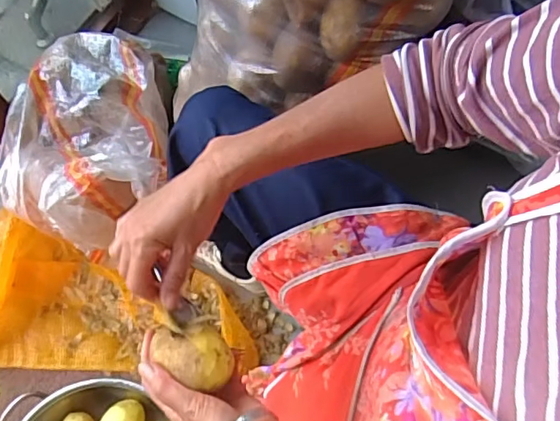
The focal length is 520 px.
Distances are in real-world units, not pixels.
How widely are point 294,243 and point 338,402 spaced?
15.8cm

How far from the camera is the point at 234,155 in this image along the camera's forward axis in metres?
0.417

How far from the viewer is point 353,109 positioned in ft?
1.387

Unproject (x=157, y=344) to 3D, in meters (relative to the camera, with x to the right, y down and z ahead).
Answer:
(-0.103, 0.110, 0.434)

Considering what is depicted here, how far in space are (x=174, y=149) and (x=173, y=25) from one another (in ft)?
2.251

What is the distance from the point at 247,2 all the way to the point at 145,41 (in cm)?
57.9

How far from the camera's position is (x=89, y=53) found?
83.4 centimetres

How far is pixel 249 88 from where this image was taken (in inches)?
26.01

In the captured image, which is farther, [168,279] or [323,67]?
[323,67]

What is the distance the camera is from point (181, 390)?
0.409m

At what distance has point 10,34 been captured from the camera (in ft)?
4.177

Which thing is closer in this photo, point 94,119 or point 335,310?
point 335,310

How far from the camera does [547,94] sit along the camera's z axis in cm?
32.5

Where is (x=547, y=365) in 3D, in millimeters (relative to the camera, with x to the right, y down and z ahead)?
(119, 69, 241)

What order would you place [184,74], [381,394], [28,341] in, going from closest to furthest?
1. [381,394]
2. [184,74]
3. [28,341]

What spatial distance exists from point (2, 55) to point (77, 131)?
0.662 metres

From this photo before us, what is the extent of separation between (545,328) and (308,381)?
0.369 m

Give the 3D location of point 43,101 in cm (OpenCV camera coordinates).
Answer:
(-37.7, -17.4, 80.5)

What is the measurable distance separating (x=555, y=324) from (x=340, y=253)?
286 mm

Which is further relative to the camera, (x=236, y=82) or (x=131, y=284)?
(x=236, y=82)

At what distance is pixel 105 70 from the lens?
0.819 meters

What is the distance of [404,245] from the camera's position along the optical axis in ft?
1.679

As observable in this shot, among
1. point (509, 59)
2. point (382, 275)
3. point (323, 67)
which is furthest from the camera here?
point (323, 67)
